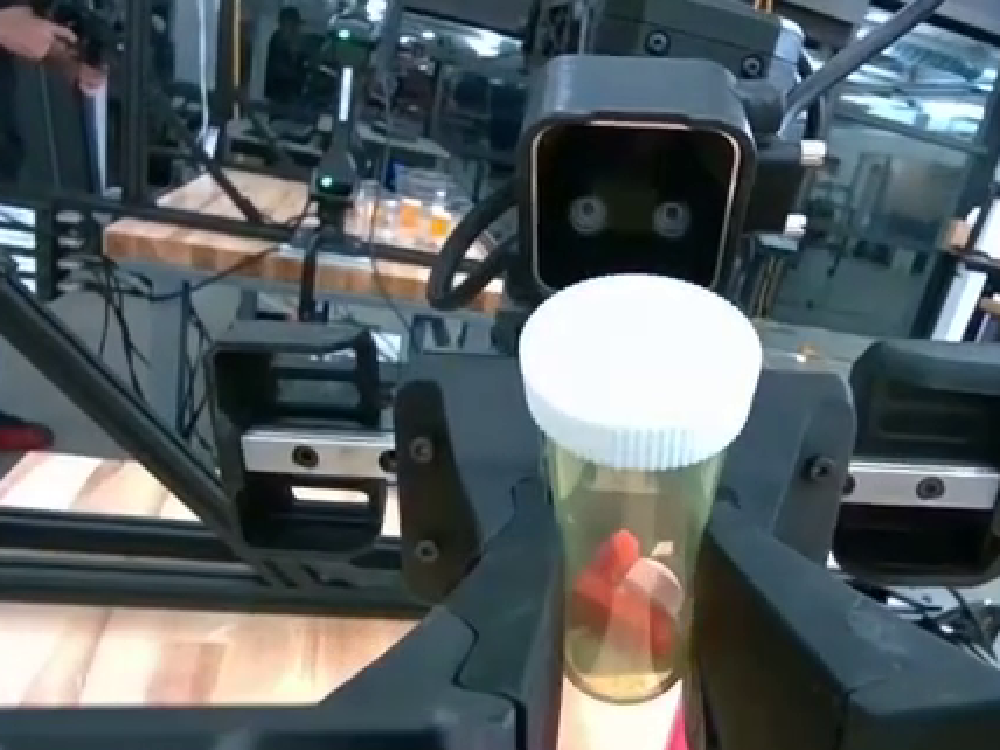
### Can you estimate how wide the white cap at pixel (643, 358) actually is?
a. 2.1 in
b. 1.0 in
b. 1.0 in

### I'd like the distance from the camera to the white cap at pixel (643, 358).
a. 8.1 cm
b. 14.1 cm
a. 8.1 cm

